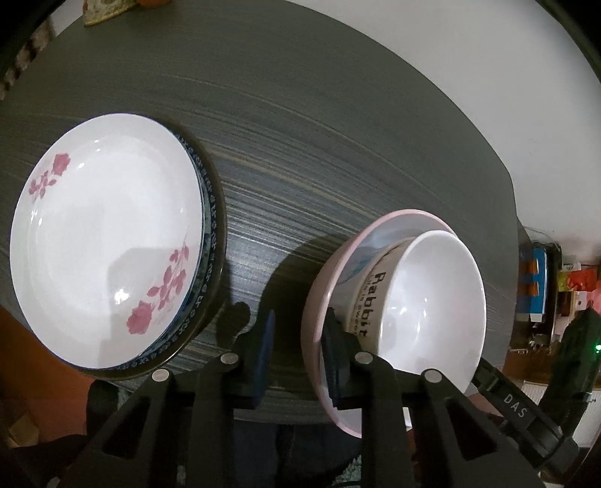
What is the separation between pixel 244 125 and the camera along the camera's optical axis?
0.609 ft

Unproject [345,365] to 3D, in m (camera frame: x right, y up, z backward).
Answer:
(0.016, -0.041, -0.075)

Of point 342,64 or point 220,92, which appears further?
point 342,64

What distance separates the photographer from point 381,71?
0.254 metres

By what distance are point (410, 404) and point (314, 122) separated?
0.763 ft

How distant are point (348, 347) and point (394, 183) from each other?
19.9 centimetres

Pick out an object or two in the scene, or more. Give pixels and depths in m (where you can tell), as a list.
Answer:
- dark grey streaked tabletop [301, 131]: 0.202 m
- rim shows [210, 259]

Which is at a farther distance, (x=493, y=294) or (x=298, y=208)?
(x=493, y=294)

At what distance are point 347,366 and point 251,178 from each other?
0.522 ft

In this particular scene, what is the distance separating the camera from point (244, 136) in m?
0.185

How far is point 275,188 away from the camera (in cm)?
18.9

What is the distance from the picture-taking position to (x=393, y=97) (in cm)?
25.1

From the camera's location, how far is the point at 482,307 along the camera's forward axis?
0.449 feet

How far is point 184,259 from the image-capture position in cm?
14.8

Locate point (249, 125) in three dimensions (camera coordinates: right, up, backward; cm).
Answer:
(-4.5, 11.1, -18.7)

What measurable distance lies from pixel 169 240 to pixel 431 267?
0.627 ft

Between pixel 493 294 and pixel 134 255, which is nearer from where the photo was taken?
pixel 134 255

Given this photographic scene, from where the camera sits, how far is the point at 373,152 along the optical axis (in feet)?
0.738
